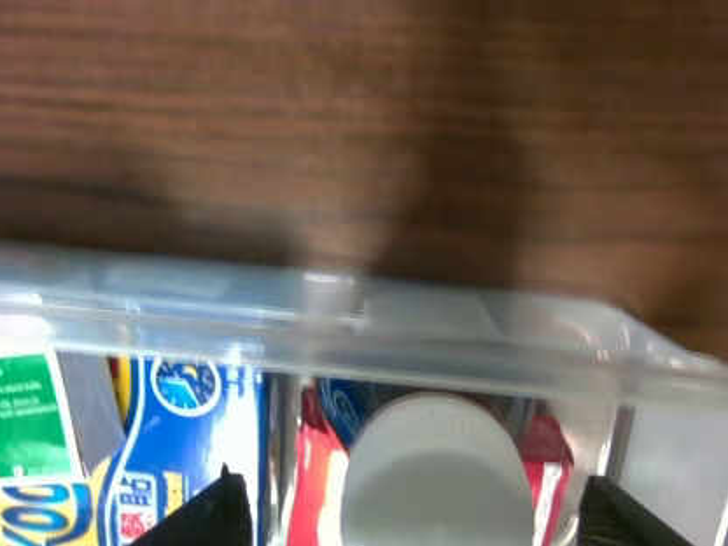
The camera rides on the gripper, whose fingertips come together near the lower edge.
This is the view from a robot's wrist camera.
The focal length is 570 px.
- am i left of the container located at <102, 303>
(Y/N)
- N
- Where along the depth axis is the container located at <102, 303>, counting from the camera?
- The container located at <102, 303> sits 16.5 centimeters from the camera.
